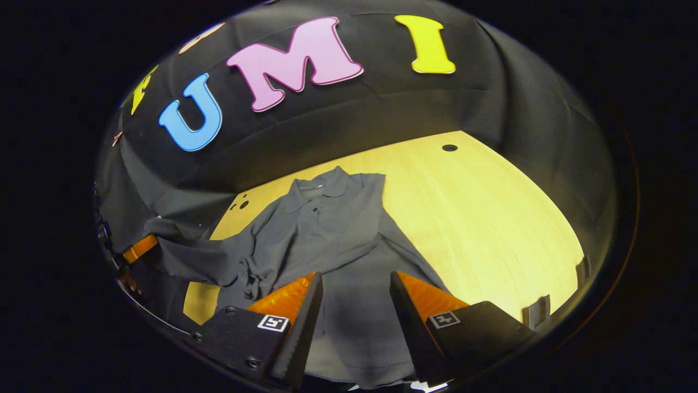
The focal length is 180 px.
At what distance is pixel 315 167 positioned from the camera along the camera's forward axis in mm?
689

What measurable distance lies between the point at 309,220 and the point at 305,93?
1.372 feet

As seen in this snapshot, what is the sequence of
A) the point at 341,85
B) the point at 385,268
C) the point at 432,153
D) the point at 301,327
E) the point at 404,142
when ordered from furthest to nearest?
the point at 404,142 > the point at 432,153 > the point at 341,85 > the point at 385,268 > the point at 301,327

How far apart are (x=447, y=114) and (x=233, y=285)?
91.8 centimetres

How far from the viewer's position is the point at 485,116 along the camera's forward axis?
1.493 feet

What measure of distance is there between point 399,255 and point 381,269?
4.1 cm

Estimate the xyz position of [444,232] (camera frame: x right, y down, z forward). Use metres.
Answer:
(0.179, 0.066, 0.294)

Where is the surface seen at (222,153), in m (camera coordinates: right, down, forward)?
(-0.495, -0.210, 0.527)

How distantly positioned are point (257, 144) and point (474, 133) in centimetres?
85.9

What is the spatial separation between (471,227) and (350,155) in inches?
20.44

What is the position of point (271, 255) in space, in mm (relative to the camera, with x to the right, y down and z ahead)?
(-169, 132, 333)

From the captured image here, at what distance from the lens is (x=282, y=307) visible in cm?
8.5

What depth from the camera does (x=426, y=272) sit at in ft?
0.78

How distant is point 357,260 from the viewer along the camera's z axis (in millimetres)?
305

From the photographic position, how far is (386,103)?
0.47 m

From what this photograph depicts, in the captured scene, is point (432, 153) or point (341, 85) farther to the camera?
point (432, 153)

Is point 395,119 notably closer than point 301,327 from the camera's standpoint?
No

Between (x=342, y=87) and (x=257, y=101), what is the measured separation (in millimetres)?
263

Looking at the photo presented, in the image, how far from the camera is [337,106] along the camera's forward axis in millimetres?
470

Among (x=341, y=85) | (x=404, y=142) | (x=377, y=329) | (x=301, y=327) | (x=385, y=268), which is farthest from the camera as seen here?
(x=404, y=142)

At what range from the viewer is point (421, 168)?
47.3 cm

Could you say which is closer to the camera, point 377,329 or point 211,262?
point 377,329

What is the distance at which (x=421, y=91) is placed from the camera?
43.1 cm
